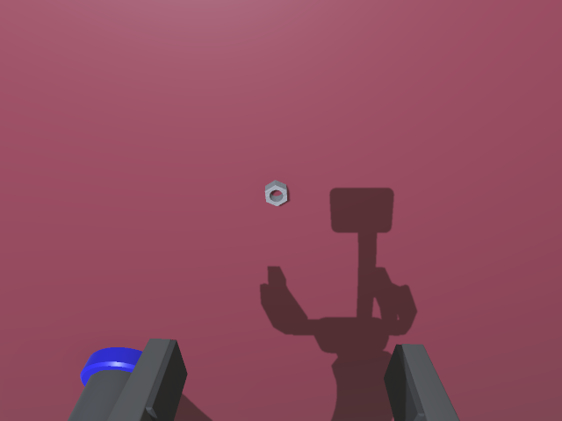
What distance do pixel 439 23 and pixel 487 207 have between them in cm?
14.9

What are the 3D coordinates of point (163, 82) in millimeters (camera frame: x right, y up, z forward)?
(-72, 79, 181)

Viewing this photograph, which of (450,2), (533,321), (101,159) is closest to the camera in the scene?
(450,2)

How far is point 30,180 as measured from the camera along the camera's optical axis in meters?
0.218

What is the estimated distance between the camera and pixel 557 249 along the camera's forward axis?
26.1cm

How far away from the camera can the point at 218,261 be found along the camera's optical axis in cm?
26.6

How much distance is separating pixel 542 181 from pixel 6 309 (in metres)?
0.501

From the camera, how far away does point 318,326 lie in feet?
1.055

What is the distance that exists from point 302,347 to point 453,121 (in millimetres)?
284

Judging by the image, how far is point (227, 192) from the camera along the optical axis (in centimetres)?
22.5

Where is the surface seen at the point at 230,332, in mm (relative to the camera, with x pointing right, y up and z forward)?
(-56, -137, 326)

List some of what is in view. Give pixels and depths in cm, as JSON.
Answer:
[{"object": "nut", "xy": [276, 198], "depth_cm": 22.4}]

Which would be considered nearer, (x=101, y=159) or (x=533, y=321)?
(x=101, y=159)

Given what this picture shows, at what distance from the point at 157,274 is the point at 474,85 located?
292mm

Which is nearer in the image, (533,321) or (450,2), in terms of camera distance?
(450,2)

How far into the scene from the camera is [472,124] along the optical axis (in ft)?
0.645

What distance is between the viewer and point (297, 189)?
0.224 metres

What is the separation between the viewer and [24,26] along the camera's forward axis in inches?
6.49
